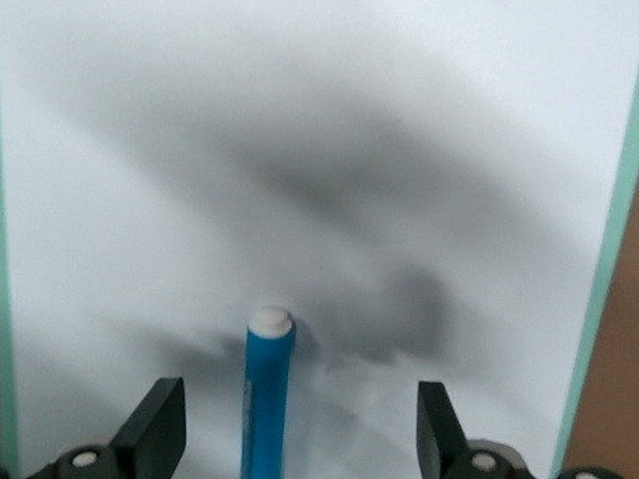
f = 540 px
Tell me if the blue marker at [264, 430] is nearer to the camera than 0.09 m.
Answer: Nope
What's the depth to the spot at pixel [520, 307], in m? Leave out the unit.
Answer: 0.191
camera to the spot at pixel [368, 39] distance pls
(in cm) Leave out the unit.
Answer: 16.9
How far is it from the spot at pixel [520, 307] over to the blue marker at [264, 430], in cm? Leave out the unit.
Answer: 10.1
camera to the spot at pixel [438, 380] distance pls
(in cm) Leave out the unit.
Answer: 20.2
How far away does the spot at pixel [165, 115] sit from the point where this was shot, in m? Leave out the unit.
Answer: 0.182
